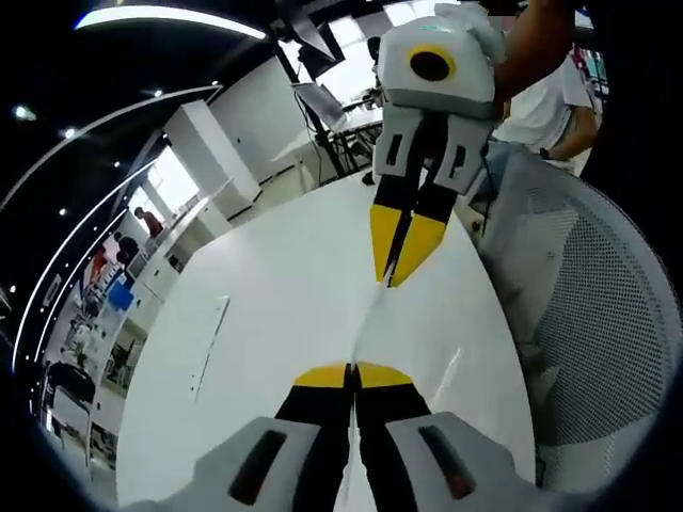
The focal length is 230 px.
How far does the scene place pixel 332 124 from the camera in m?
0.76

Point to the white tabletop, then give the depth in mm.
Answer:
(267, 320), 435 mm

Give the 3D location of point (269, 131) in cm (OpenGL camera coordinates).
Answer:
(-165.8, 269.6, -407.9)

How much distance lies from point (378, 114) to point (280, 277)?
2.333 feet

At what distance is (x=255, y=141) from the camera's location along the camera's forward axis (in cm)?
418.9

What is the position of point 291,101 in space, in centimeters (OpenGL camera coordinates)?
(-112.1, 317.0, -368.9)

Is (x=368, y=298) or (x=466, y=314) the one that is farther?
(x=368, y=298)

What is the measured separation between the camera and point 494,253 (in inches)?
11.40

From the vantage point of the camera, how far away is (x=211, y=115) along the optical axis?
327.6 centimetres

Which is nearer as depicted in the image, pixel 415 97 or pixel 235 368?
pixel 415 97

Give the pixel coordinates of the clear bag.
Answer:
[368,320]

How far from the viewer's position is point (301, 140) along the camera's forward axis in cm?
235.6

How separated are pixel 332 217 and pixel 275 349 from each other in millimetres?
383

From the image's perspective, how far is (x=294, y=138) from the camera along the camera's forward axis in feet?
13.84

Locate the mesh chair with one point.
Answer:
[598,309]

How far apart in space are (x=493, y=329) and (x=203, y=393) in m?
0.56

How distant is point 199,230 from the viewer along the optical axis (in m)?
2.70

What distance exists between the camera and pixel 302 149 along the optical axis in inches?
80.11

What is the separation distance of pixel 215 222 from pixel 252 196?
1.38m

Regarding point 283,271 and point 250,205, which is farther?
point 250,205
